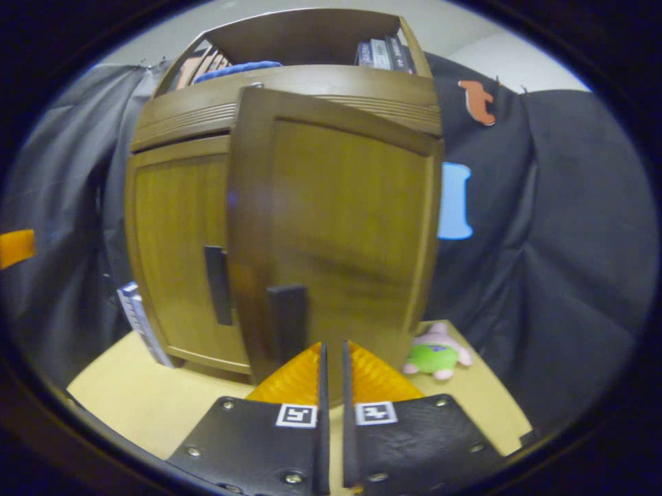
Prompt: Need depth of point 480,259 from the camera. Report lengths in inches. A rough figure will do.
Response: Point 480,259 appears at a camera distance of 28 in.

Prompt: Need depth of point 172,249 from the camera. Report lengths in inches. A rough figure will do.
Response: Point 172,249 appears at a camera distance of 12 in.

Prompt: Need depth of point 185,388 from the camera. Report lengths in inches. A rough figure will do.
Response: Point 185,388 appears at a camera distance of 14 in.

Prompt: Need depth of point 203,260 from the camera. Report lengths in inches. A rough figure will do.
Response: Point 203,260 appears at a camera distance of 12 in.

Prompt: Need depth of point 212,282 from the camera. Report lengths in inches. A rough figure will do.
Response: Point 212,282 appears at a camera distance of 11 in.

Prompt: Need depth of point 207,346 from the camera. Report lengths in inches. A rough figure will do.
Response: Point 207,346 appears at a camera distance of 14 in.

